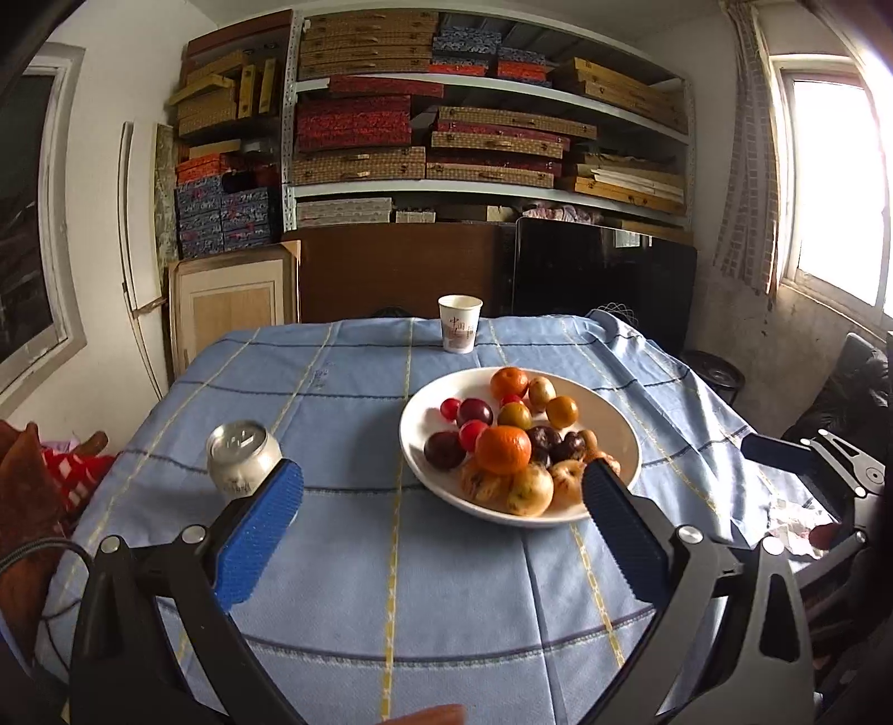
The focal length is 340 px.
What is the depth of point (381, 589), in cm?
21.7
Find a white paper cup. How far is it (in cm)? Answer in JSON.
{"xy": [460, 310], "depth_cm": 53.7}
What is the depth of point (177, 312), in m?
1.16
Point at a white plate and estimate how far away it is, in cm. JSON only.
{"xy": [419, 419], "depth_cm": 37.3}
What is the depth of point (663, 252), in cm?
127.8
